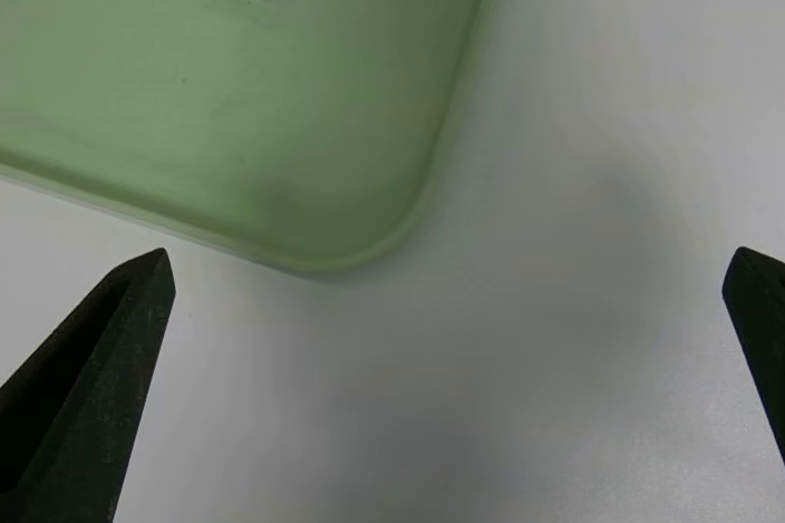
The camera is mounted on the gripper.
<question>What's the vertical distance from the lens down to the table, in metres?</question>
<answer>The camera is at 0.207 m.</answer>
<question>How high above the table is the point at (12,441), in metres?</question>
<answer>It's 0.137 m up.</answer>
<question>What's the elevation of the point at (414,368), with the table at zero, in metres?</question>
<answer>Its height is 0.000 m.</answer>
